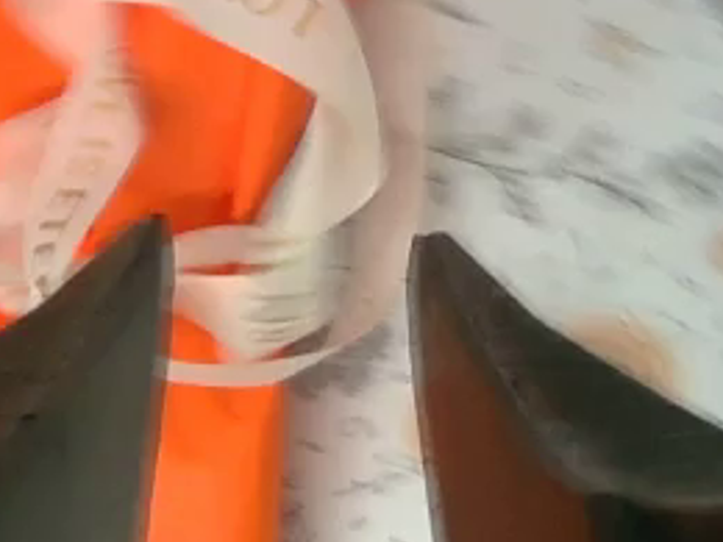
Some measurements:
How far back from the lens is pixel (287, 412), in millimeters?
=> 343 mm
How far back from the lens is pixel (538, 59), in millimeters?
=> 311 mm
Give the depth of pixel (543, 237) relative to the camera. In millimeters, please.
=> 312 mm
